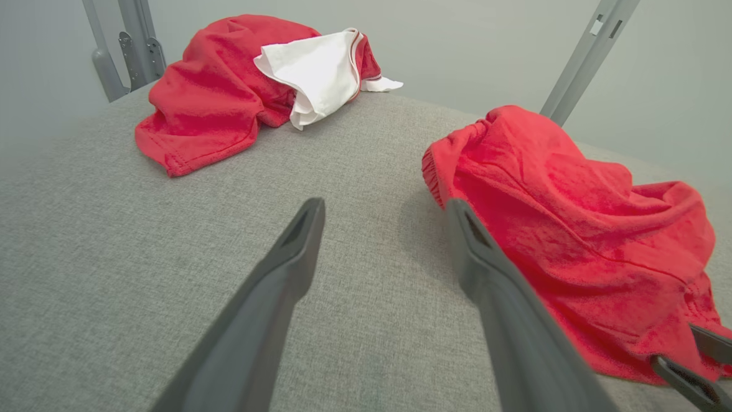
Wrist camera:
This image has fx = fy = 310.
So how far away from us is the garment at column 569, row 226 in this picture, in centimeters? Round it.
~17 cm
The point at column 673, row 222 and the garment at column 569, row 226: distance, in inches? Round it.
~3 in
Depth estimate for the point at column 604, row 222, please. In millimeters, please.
~164 mm
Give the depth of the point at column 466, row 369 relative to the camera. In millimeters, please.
~167 mm
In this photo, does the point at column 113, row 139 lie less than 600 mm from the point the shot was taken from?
Yep
